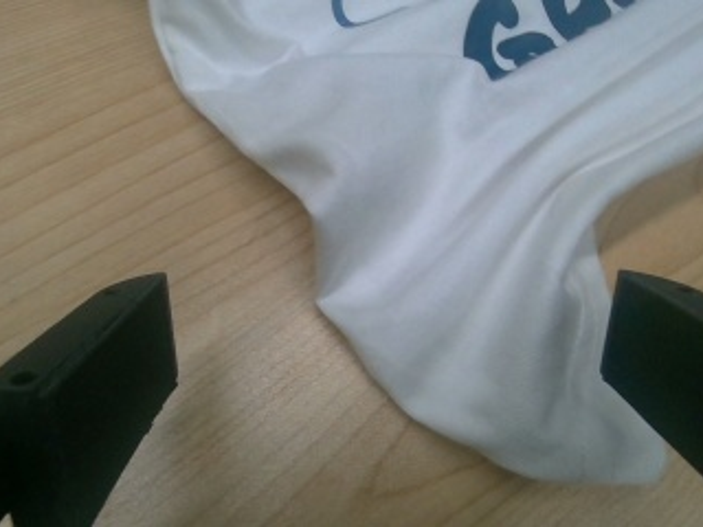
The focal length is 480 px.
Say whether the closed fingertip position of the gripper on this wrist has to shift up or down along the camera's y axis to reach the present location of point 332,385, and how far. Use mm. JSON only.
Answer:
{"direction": "down", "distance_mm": 22}

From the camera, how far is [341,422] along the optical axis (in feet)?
0.362

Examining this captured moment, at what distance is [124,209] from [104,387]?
0.076 meters

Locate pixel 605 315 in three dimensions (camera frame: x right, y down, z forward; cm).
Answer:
(5.7, 1.2, 10.9)

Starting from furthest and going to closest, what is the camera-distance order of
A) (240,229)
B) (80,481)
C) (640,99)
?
1. (640,99)
2. (240,229)
3. (80,481)

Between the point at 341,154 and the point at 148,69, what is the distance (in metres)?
0.077

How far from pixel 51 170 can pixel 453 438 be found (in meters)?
0.130

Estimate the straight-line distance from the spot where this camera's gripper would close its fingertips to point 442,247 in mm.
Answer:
24

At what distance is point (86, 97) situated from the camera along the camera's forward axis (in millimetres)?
146

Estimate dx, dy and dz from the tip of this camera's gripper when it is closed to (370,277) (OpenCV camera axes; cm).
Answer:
(-0.2, -0.4, 0.9)

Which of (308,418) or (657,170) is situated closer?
(308,418)

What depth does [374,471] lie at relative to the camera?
0.107 meters

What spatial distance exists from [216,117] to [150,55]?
0.039m

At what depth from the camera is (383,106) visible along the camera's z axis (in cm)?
13.4

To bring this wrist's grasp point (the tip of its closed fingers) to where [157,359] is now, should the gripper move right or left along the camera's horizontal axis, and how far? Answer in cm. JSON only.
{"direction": "left", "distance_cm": 4.1}

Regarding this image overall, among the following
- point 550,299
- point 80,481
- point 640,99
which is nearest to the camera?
point 80,481

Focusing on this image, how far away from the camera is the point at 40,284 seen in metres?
0.119

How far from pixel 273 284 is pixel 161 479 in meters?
0.052

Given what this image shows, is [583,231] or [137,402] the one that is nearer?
[137,402]

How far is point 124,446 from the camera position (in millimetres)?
72

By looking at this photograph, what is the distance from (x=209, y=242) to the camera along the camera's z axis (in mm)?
127

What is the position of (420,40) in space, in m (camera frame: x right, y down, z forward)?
(0.023, -0.075, 0.160)

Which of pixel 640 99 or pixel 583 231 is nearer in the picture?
pixel 583 231

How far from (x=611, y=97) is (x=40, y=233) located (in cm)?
17.3

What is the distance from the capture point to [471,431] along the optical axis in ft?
0.359

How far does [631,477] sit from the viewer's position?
0.109 m

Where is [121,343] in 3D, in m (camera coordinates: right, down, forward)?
(-0.035, 0.012, 0.072)
